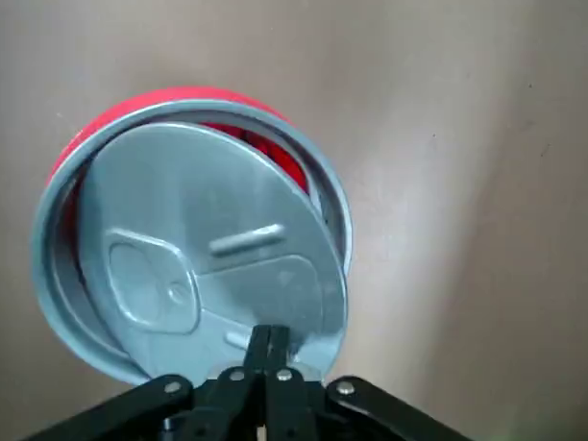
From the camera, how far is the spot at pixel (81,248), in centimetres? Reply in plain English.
The z-distance from the camera to the spot at pixel (81,248) is 17.3 cm.

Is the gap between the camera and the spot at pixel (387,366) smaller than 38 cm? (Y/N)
N

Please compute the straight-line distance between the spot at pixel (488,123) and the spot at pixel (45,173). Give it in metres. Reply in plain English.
The spot at pixel (488,123) and the spot at pixel (45,173) sit about 0.508 m from each other.

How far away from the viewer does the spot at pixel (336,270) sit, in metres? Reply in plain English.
From the viewpoint of this photo, the spot at pixel (336,270) is 0.151 m away.

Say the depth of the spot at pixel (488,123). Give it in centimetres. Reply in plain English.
In camera coordinates, the spot at pixel (488,123) has a depth of 48.2 cm.

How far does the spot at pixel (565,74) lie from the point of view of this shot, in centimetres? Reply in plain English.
Along the camera's viewing axis, the spot at pixel (565,74) is 50.0 cm out.

